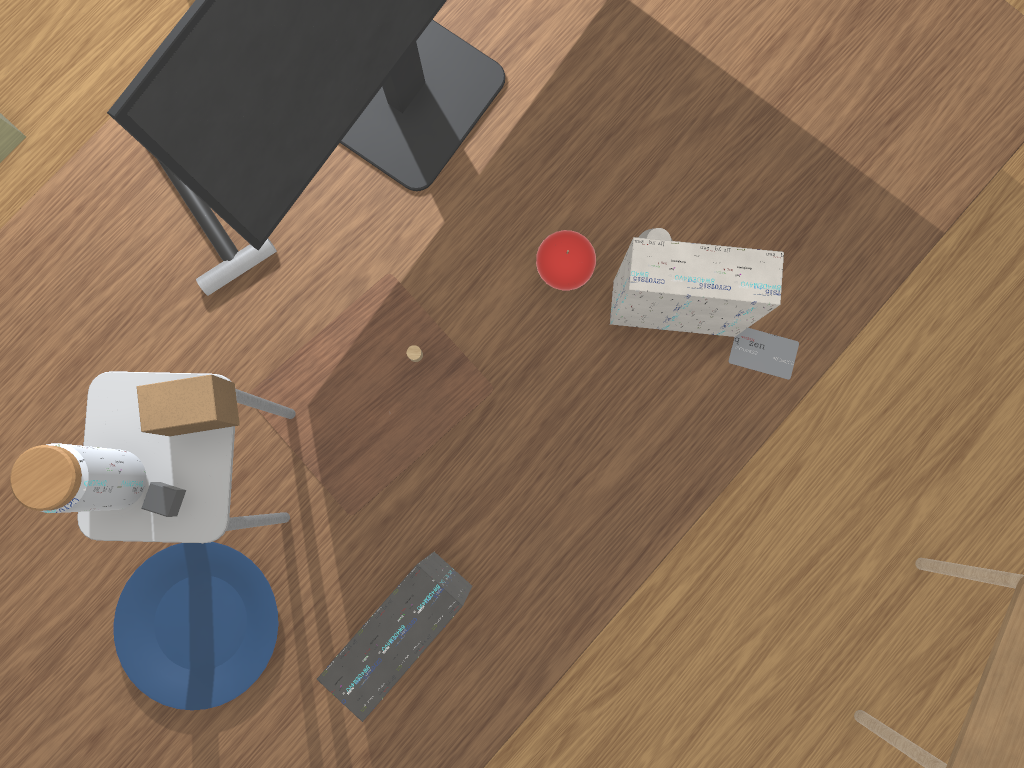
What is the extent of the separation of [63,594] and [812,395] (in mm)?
1641

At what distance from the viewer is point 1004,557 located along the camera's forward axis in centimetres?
205.2

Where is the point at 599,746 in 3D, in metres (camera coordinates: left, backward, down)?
(-0.201, -2.007, 0.833)

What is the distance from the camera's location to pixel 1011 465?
207.8 centimetres

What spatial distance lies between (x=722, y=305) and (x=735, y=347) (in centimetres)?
18.6

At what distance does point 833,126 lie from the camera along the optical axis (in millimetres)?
1219

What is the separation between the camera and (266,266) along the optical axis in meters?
1.20

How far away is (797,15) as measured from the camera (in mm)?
1239

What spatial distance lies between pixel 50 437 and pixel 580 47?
905mm

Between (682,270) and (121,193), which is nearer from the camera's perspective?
(682,270)

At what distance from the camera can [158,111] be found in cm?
71.9

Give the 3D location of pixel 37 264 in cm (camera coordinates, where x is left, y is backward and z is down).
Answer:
(65.4, -120.3, -16.5)

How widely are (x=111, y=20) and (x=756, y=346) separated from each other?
1.92 m

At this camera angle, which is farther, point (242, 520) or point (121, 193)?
point (121, 193)

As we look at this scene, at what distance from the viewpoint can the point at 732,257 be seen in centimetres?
98.3

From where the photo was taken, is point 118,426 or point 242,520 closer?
point 118,426

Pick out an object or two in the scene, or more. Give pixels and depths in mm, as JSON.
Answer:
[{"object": "jar", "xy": [77, 478], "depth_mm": 747}, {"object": "box", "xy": [695, 287], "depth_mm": 980}]

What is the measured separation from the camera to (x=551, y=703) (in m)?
2.02
